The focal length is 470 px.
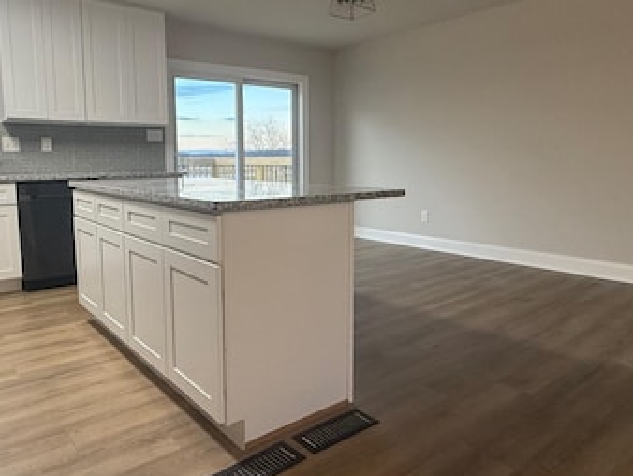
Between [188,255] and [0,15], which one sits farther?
[0,15]

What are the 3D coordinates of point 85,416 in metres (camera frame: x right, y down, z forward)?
(-0.97, 0.74, 1.97)

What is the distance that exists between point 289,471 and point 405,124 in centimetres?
462

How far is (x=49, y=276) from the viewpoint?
3.82 meters

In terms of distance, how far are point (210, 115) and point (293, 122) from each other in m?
1.25

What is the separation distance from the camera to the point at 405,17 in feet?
15.9

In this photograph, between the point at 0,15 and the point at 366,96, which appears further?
the point at 366,96

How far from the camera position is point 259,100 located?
577 centimetres

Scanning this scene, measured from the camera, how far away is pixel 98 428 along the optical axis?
1898 mm

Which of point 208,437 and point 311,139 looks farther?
point 311,139

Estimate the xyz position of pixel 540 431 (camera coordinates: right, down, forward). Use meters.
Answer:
(0.87, 0.75, 1.93)

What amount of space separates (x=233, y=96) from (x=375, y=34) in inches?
73.8

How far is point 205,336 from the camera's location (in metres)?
1.73

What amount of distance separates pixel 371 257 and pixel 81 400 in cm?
341

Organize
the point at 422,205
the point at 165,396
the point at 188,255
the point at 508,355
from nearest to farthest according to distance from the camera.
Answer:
the point at 188,255 → the point at 165,396 → the point at 508,355 → the point at 422,205

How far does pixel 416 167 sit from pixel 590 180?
185 centimetres

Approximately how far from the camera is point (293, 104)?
613 centimetres

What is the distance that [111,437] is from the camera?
1.84 meters

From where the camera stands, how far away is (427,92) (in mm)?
5285

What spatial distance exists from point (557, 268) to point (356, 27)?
10.7 feet

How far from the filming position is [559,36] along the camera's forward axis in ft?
13.7

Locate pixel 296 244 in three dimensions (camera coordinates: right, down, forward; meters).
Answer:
(-0.08, 0.02, 1.78)

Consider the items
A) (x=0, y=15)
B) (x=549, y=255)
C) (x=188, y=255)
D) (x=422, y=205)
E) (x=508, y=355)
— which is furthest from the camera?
(x=422, y=205)
